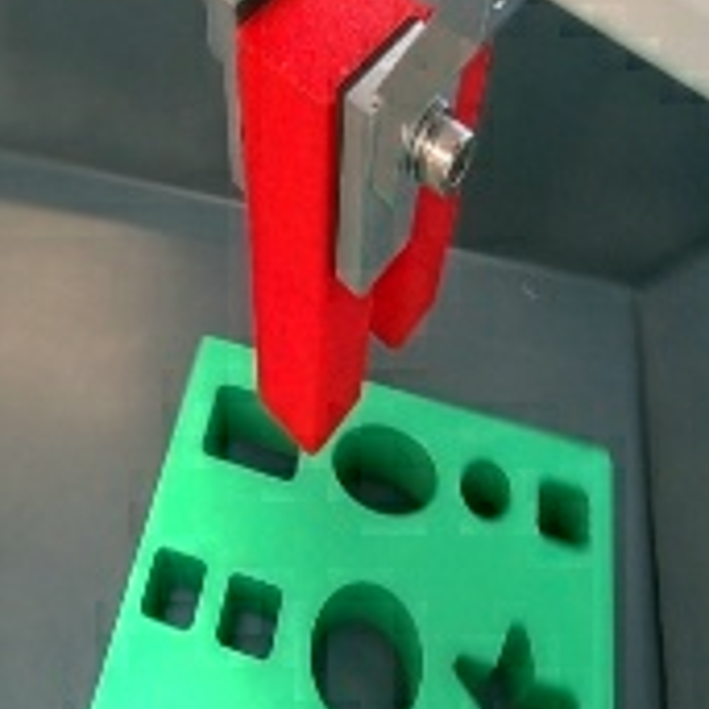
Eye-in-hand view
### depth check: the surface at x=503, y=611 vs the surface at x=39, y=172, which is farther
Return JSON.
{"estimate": "surface at x=39, y=172"}

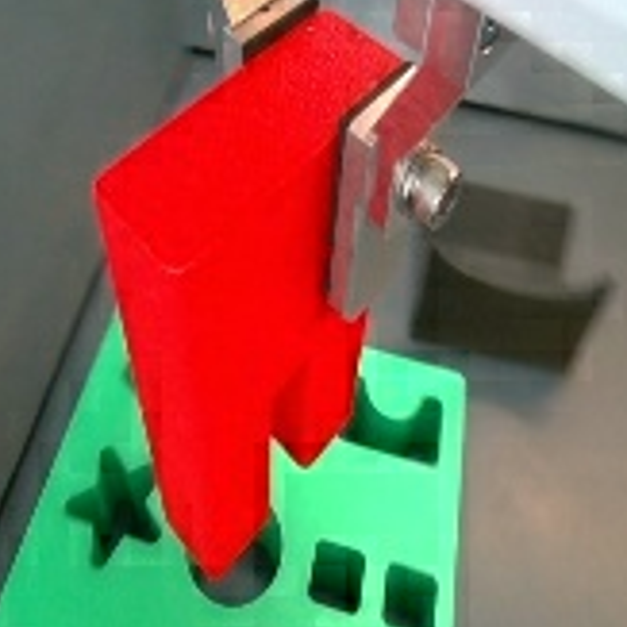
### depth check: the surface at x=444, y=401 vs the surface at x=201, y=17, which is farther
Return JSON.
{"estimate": "surface at x=201, y=17"}

